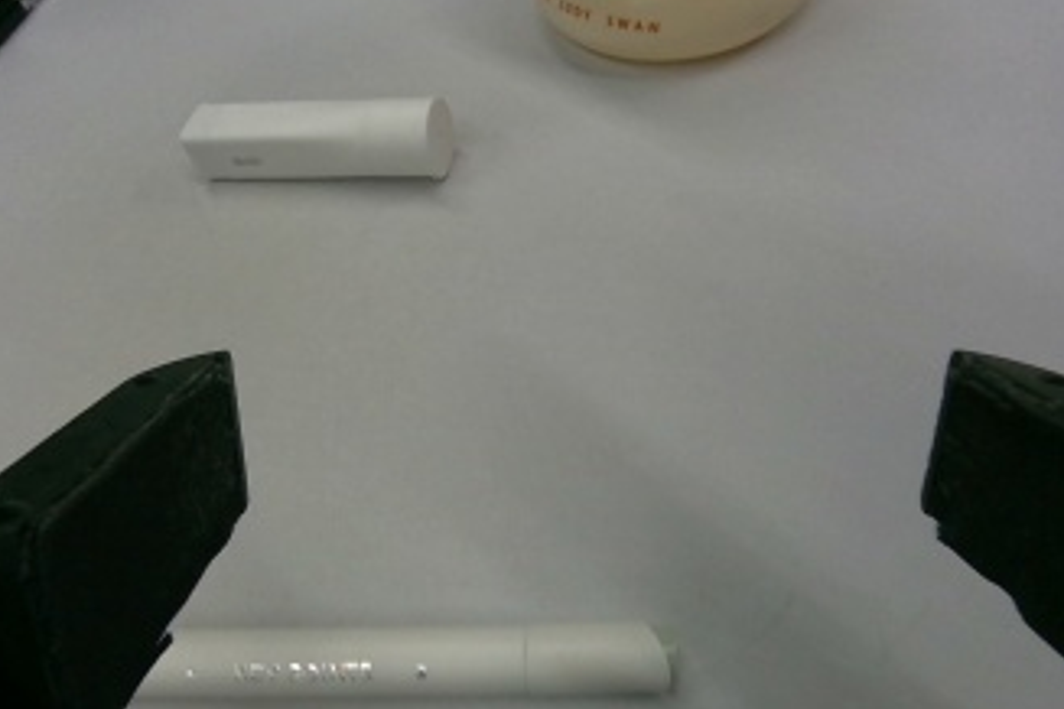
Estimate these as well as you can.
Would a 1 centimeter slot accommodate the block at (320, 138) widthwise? no
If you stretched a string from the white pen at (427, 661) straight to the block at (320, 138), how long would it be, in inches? 6.1 inches
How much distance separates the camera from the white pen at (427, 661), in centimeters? 13.7 centimeters
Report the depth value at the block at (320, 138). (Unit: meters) 0.220 meters
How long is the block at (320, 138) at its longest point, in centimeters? 9.1 centimeters
